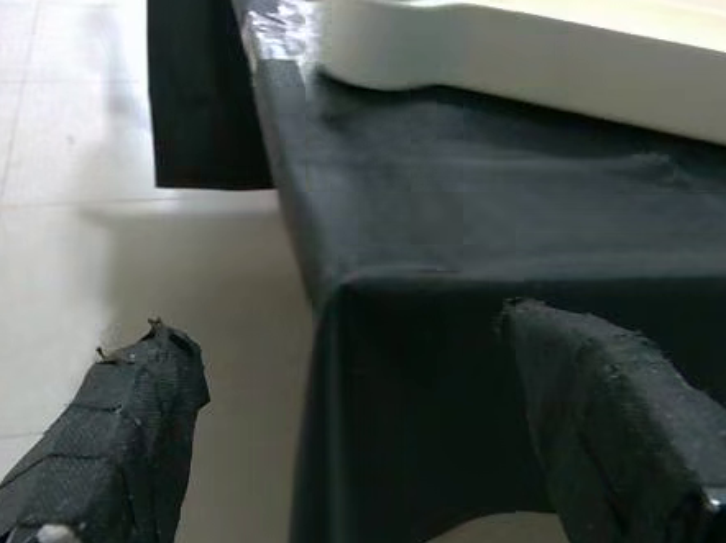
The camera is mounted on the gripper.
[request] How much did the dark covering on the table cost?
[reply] The photo cannot show that.
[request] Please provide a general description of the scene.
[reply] The photo looks down at the corner of a surface draped in a dark covering, with part of a pale, smooth-edged object resting on top. A light-coloured floor is visible to the left. Two dark, fabric-wrapped gripper fingers extend into view from the bottom corners.
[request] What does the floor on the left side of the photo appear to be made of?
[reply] The floor appears to be made of smooth, light-coloured tiles.
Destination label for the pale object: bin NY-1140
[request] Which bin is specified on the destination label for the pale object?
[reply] The label specifies bin NY-1140.
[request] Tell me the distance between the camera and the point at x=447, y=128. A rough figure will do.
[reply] 249 millimetres.
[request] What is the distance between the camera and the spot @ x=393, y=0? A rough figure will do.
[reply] 249 millimetres.
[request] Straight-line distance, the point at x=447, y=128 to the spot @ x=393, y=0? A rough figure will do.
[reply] 52 millimetres.
